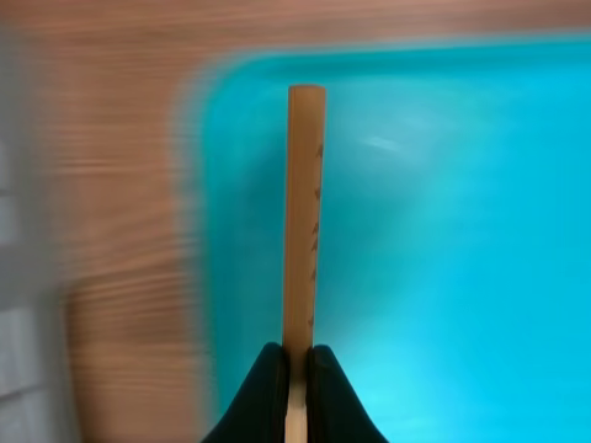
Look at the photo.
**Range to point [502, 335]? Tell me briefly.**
10.5 in or so.

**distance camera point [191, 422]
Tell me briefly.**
11.7 in from the camera.

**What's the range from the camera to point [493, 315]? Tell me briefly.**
Depth: 10.4 in.

